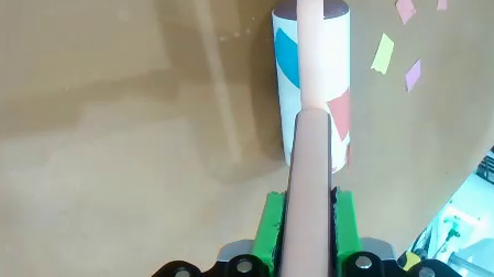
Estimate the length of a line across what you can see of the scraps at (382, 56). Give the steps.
True size ≈ 2.9 cm
Opposite edges: (378, 71), (389, 38)
Size in the image = √((389 − 378)² + (71 − 38)²) = 35 px
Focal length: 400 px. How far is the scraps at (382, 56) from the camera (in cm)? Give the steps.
Depth = focal length × true size ÷ size in the image = 400 × 2.9 ÷ 35 = 33.1 cm
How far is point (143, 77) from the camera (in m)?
0.180
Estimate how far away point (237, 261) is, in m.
0.112
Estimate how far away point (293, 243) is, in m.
0.124
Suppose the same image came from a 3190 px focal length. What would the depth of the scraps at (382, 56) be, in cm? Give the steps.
Depth = focal length × true size ÷ size in the image = 3190 × 2.9 ÷ 35 = 264.3 cm
